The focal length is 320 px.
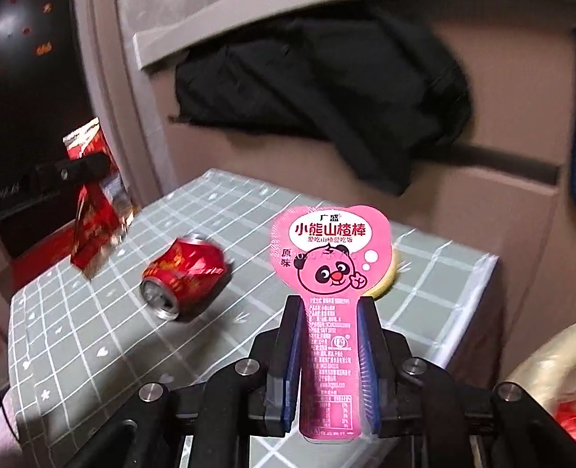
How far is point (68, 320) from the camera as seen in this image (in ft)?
1.148

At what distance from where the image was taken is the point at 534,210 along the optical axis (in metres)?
0.246

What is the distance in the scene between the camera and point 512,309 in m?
0.313

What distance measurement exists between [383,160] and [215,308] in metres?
0.245

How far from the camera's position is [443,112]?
0.847ft

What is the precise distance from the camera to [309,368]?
0.103 m

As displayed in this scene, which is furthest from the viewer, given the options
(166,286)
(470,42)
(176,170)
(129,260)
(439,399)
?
(176,170)

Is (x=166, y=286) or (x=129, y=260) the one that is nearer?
(x=166, y=286)

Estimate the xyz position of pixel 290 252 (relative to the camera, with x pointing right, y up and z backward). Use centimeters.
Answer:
(0.1, -0.7, -12.9)

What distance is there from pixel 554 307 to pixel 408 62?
317mm

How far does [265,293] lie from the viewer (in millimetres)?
336

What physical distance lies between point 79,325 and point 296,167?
1.300 feet

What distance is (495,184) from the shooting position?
0.270 m

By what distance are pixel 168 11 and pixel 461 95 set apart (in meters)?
0.883

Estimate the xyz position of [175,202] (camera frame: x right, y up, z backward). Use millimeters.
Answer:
(-217, 57, -584)

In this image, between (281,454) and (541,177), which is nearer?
(281,454)

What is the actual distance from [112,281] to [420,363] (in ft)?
1.461

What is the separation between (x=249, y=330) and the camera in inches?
11.73

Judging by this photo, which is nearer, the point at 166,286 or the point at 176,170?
the point at 166,286

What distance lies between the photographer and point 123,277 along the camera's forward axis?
0.412 m

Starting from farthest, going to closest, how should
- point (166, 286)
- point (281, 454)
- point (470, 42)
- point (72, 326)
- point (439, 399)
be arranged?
point (72, 326)
point (166, 286)
point (470, 42)
point (281, 454)
point (439, 399)

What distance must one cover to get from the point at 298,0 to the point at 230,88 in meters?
0.216

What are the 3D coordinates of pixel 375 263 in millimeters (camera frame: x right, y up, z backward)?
(35, -12, -122)
